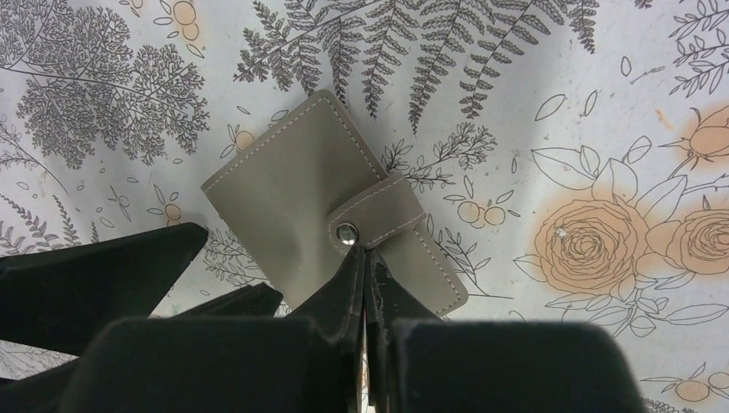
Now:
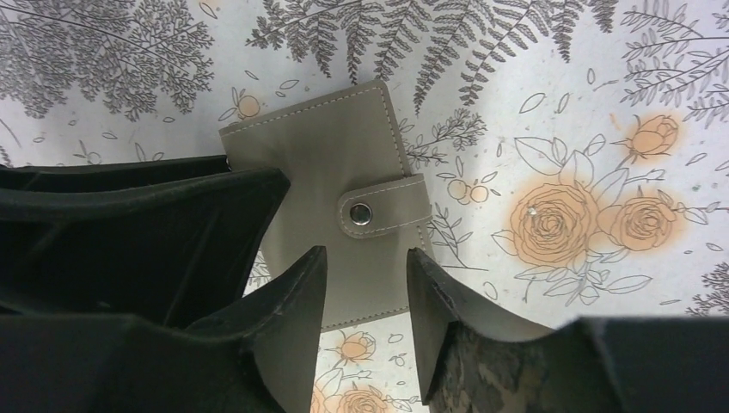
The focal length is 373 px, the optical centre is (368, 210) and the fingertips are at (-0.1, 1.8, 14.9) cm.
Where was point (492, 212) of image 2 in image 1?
[511, 235]
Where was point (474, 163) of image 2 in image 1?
[486, 182]
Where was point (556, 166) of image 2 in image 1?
[587, 179]
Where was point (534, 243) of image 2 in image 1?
[566, 268]
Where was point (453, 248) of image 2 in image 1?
[470, 275]
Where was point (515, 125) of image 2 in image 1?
[531, 135]
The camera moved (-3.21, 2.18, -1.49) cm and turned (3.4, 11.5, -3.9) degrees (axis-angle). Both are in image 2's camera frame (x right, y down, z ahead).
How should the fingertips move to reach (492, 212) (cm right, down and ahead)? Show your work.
Match in image 1: (511, 235)
Lens distortion: small
Corrected for the turn = (511, 235) rotated by (-3.4, -11.5, 3.9) degrees = (428, 262)
Disparity in x = 428 - 492 = -64 px
Pixels from centre = 428 - 368 = 60 px
Depth = (focal length * move right - pixels from centre * move ahead) / disparity = (373 * (-3.21) - 60 * (-1.49)) / (-64) = (-1197.33 - (-89.4)) / (-64) = -1107.93 / (-64) = 17.3 cm
Right of the camera = (x - centre x) * depth / focal length = (492 - 368) * 17.3 / 373 = 5.8 cm
Down from the camera = (y - centre y) * depth / focal length = (212 - 210) * 17.3 / 373 = 0.1 cm
Offset = (right, down, depth) - fingertips = (5.8, 0.1, 17.3) - (-0.1, 1.8, 14.9) = (5.9, -1.7, 2.4) cm
Is that point where the fingertips would close? no
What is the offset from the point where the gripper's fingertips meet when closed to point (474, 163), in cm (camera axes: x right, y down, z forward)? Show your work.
Match in image 1: (486, 182)
Lens distortion: small
Corrected for the turn = (486, 182) rotated by (-3.4, -11.5, 3.9) degrees = (408, 210)
Disparity in x = 408 - 474 = -66 px
Pixels from centre = 408 - 368 = 40 px
Depth = (focal length * move right - pixels from centre * move ahead) / disparity = (373 * (-3.21) - 40 * (-1.49)) / (-66) = (-1197.33 - (-59.6)) / (-66) = -1137.73 / (-66) = 17.2 cm
Right of the camera = (x - centre x) * depth / focal length = (474 - 368) * 17.2 / 373 = 4.9 cm
Down from the camera = (y - centre y) * depth / focal length = (163 - 210) * 17.2 / 373 = -2.2 cm
Offset = (right, down, depth) - fingertips = (4.9, -2.2, 17.2) - (-0.1, 1.8, 14.9) = (5.0, -4.0, 2.3) cm
Is that point where the fingertips would close? no
